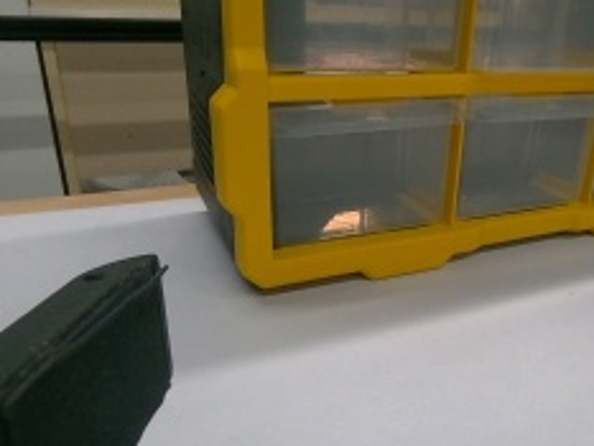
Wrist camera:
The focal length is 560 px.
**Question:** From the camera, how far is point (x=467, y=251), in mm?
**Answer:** 349

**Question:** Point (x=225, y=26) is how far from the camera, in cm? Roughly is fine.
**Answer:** 26

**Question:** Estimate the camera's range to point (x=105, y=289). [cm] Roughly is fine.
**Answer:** 8

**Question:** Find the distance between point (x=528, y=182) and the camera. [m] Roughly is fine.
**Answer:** 0.36

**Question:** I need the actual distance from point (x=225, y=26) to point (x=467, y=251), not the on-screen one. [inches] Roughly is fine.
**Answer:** 8

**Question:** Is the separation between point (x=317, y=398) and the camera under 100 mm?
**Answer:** no

